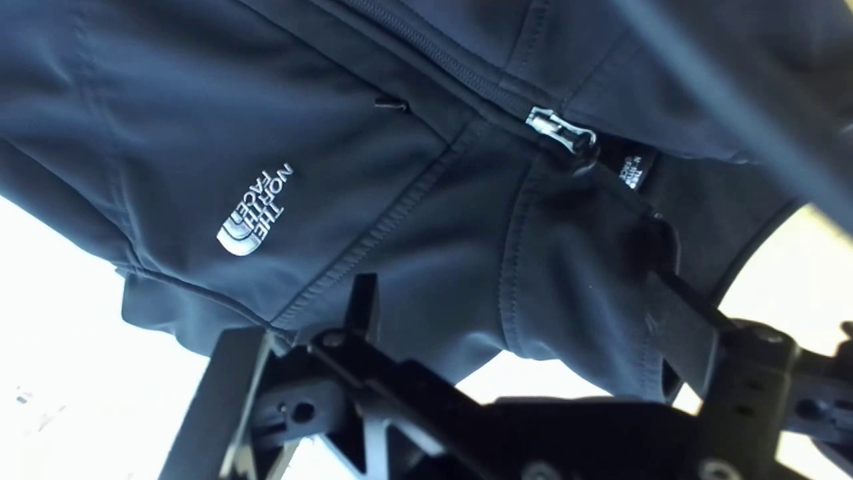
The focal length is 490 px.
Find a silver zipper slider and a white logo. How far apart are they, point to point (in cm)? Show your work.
Silver zipper slider: at (543, 119), depth ≈ 21.5 cm
White logo: at (244, 231), depth ≈ 27.5 cm
Difference across the image ≈ 16.2 cm
Depth difference = 27.5 − 21.5 = 6.0 cm
Total distance = √(difference across the image² + depth difference²) = √(16.2² + 6.0²) = 17.3 cm
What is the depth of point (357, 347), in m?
0.111
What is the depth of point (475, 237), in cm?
24.0
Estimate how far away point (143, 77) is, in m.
0.254
